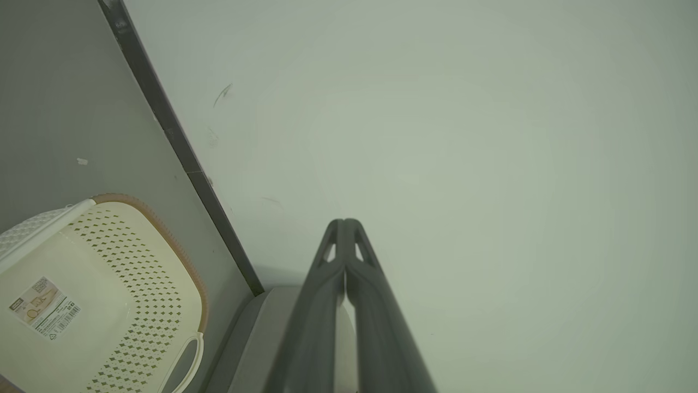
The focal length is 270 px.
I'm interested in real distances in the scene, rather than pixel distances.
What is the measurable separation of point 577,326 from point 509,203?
1.636 feet

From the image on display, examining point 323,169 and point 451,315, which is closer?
point 323,169

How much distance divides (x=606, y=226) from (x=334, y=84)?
63.9cm

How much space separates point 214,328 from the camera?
0.700m

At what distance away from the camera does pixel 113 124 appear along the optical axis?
0.467m

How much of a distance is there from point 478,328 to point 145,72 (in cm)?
108.8

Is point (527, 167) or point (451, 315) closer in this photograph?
point (527, 167)

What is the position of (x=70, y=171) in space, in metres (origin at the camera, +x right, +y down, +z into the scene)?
(-0.436, -0.031, 0.391)

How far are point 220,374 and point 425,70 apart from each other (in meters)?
0.759

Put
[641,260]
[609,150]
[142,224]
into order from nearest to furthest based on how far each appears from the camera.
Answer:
[142,224] < [609,150] < [641,260]

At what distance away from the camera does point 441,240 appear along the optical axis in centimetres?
67.0

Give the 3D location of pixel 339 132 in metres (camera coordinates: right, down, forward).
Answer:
(-0.020, -0.118, 0.546)

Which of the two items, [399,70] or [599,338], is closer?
[399,70]

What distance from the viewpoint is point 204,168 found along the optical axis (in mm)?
638

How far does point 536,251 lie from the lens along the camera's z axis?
0.624 meters

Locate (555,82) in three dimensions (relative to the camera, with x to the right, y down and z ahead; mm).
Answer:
(334, -176, 417)

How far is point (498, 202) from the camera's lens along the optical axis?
1.872 feet

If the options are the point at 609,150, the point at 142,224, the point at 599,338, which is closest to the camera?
the point at 142,224

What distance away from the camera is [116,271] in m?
0.432

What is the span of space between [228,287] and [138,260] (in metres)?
0.396

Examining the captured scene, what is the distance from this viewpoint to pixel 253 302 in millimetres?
730

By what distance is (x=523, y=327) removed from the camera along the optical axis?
2.604 feet

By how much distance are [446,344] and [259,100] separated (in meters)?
0.902
